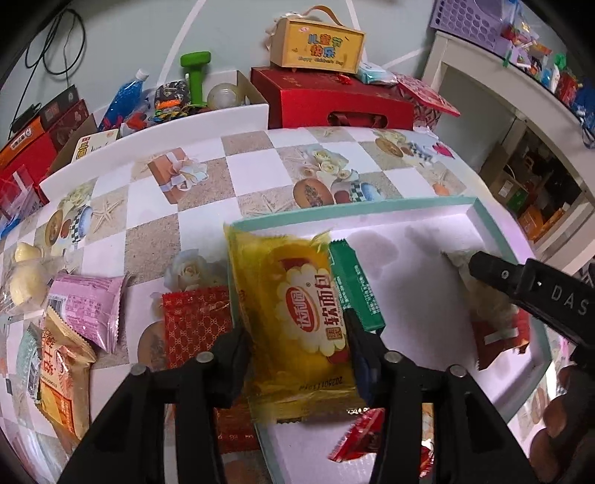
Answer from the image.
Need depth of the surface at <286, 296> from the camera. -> Its depth is about 8.9 cm.
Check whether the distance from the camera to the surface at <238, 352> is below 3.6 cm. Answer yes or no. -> no
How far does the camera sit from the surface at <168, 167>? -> 22.5 cm, roughly.
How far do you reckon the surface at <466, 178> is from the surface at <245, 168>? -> Roughly 35.4 cm.
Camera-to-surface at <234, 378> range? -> It's about 7.1 cm away.
